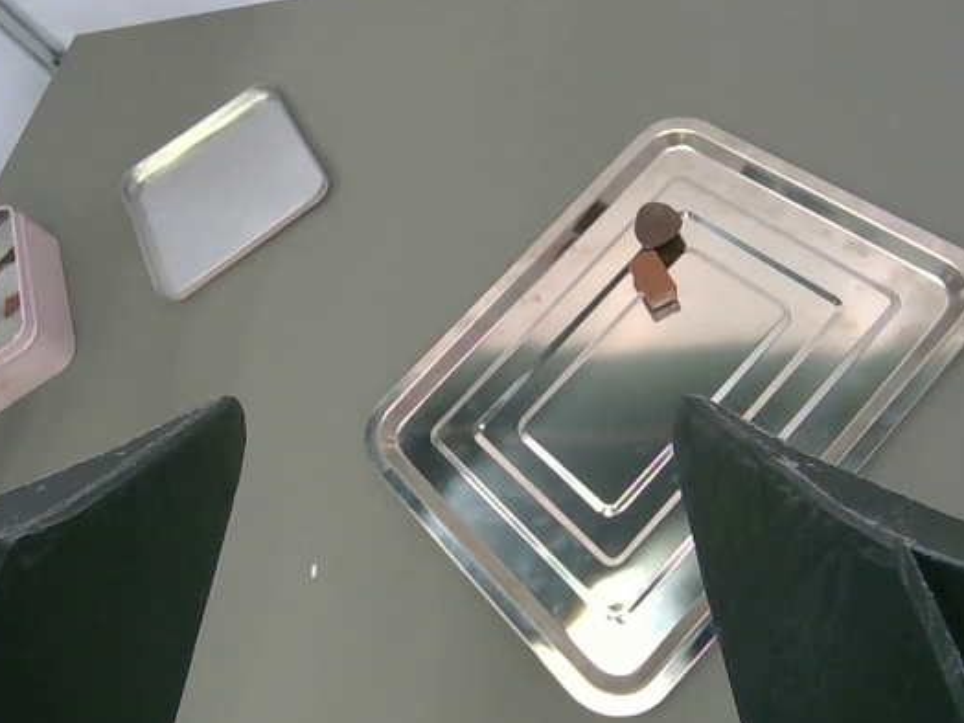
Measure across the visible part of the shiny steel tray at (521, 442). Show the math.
Real span ~ 34.7 cm
Edge pixels: (486, 593), (832, 186)
Apparent span = sqrt((832 - 486)**2 + (593 - 186)**2) = 534 px
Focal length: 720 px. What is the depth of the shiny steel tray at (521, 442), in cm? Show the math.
Distance = focal length * real span / apparent span = 720 * 34.7 / 534 = 46.8 cm
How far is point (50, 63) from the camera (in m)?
0.94
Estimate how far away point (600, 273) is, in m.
0.52
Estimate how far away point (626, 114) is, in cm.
57.4
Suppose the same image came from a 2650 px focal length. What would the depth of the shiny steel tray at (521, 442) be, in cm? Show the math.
Distance = focal length * real span / apparent span = 2650 * 34.7 / 534 = 172.2 cm
